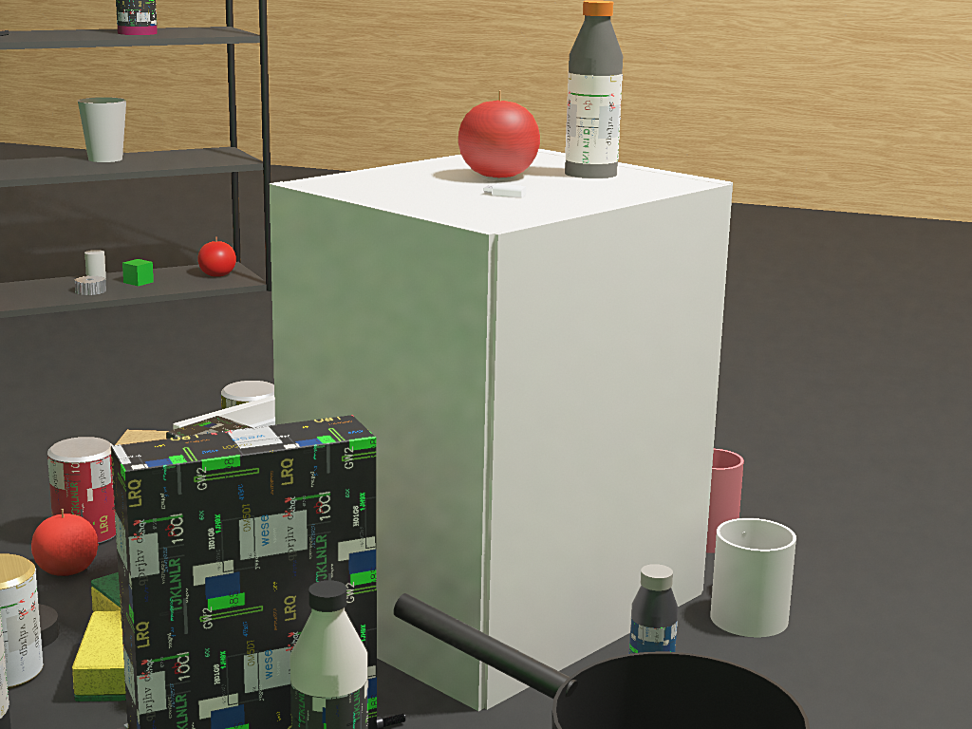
What distance separates the mug near (753,577) from the camera, in m? A rough figure will do. -> 1.5 m
Give me the range from the camera to the bottle near (654,612). In m, please. A rough figure will do. -> 1.4 m
Report the depth value at the surface at (458,467). In m, please. A rough figure will do. -> 1.3 m
Distance of the plug near (506,190) from the lens, in m? A rough figure will do. -> 1.4 m
